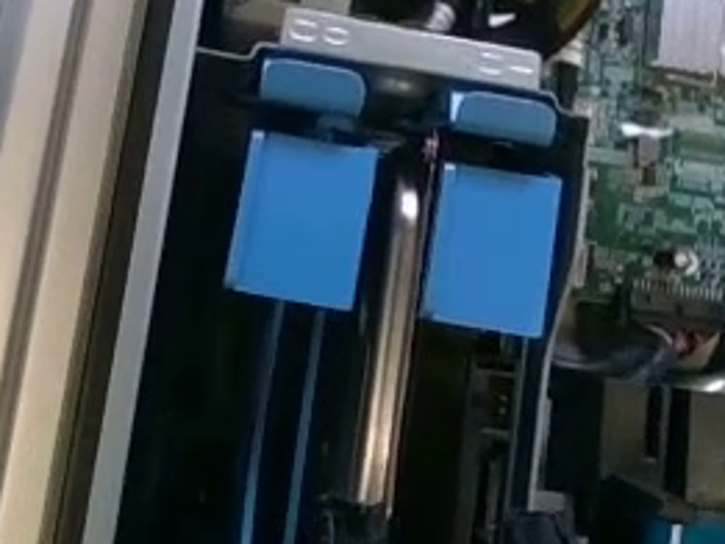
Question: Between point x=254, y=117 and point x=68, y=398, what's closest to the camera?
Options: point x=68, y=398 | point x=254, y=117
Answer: point x=254, y=117

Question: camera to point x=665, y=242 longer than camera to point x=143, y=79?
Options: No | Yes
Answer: Yes

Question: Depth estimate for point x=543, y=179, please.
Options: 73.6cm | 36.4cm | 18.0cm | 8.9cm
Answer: 18.0cm

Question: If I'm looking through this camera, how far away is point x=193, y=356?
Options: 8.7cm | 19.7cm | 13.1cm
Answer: 19.7cm

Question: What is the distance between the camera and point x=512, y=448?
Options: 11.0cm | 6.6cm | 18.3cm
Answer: 18.3cm

